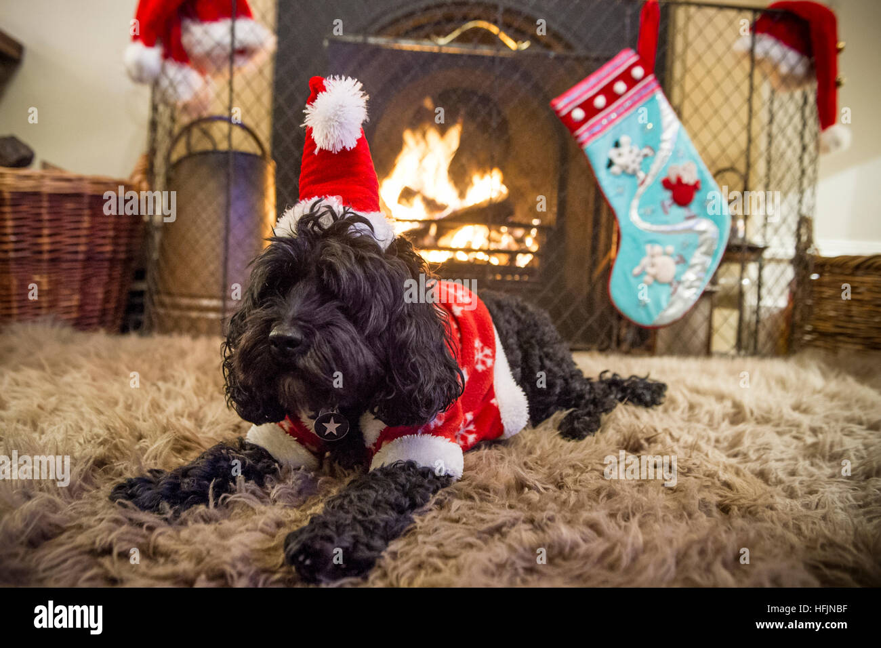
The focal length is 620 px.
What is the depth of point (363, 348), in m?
0.563
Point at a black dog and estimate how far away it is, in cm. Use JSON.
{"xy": [384, 377], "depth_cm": 58.6}
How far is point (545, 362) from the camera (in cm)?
85.9
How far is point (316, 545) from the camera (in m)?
0.479
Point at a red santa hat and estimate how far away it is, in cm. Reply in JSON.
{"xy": [338, 158], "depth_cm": 64.9}
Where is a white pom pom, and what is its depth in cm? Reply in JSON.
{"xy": [337, 114], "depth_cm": 61.5}
